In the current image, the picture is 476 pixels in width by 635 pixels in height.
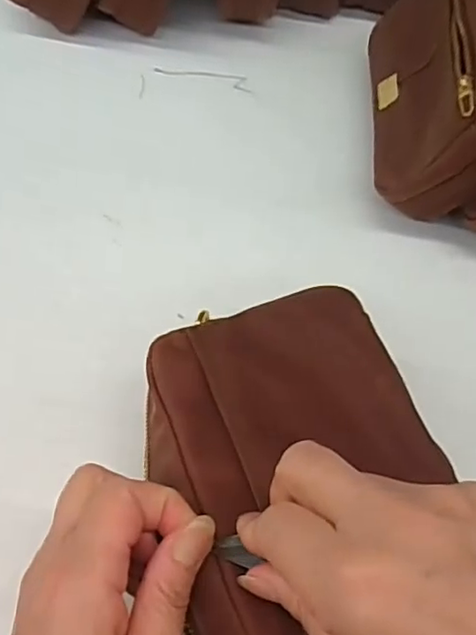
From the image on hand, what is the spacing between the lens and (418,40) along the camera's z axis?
1.448 ft

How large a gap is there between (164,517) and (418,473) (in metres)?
0.114

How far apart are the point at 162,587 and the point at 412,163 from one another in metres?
0.300

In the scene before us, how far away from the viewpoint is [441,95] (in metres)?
0.393

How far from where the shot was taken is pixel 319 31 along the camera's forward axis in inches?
22.02

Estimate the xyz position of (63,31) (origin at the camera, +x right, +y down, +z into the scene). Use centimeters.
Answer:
(-14.3, -23.1, 53.5)

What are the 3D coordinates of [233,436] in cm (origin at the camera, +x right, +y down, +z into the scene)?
(-0.2, 5.3, 25.7)

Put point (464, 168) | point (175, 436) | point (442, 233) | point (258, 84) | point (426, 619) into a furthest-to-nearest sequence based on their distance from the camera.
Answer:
point (258, 84), point (442, 233), point (464, 168), point (175, 436), point (426, 619)

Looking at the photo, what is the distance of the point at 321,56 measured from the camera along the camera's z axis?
0.534 metres

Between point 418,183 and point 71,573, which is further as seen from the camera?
point 418,183

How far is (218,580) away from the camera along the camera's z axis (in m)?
0.222

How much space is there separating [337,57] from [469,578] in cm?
47.3

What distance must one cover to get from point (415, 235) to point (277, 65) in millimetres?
196

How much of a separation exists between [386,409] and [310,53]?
373mm

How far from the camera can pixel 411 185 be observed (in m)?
0.390

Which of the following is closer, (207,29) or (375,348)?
(375,348)

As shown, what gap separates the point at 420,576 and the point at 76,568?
4.57 inches

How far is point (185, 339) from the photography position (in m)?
0.297

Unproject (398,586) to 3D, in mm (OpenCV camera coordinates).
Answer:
(42, 71, 148)

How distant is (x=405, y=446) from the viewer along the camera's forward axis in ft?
0.864

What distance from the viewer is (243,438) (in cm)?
25.6

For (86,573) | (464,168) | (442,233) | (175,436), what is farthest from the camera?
(442,233)

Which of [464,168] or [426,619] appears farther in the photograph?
[464,168]
